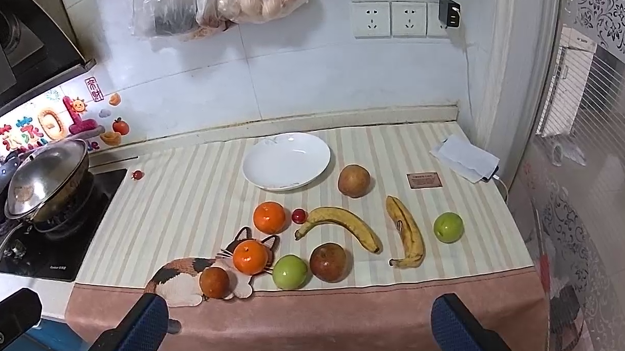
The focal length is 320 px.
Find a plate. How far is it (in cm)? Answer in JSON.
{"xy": [286, 162], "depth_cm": 76.1}
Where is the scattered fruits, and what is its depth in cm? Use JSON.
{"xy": [333, 262], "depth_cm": 51.5}
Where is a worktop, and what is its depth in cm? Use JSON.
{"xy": [302, 318], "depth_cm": 49.5}
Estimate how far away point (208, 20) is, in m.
0.539
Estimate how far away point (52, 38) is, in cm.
51.7
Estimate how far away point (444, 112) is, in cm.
78.9
